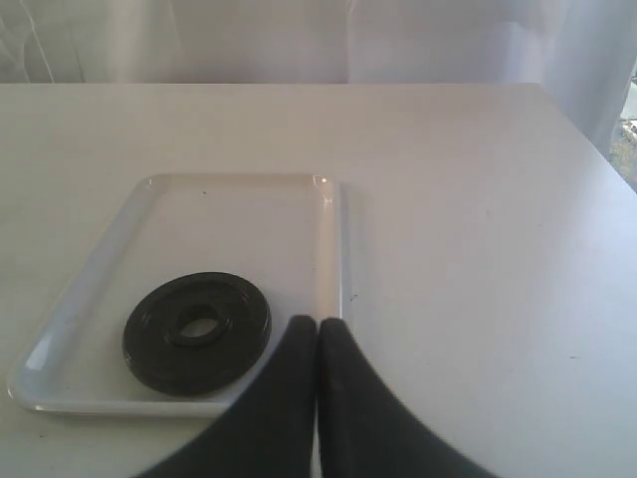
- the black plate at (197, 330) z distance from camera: 33.4 cm.
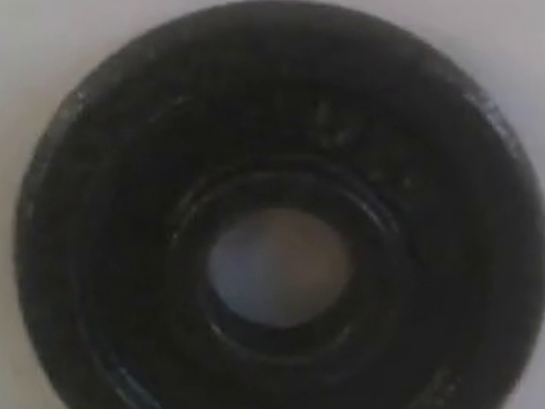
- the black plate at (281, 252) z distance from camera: 17.5 cm.
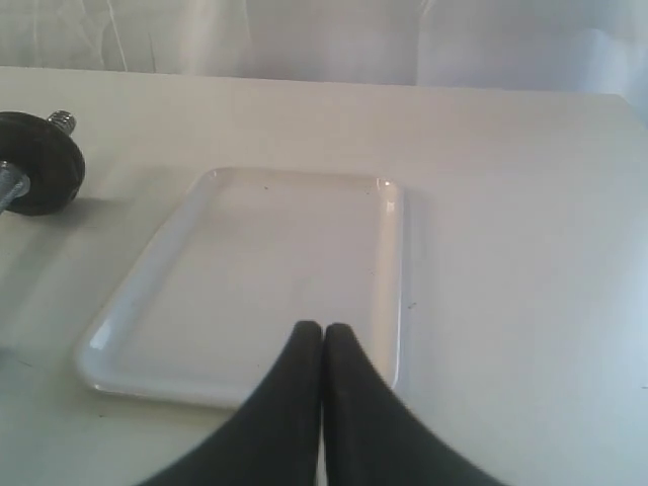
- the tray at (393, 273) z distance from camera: 38.1 cm.
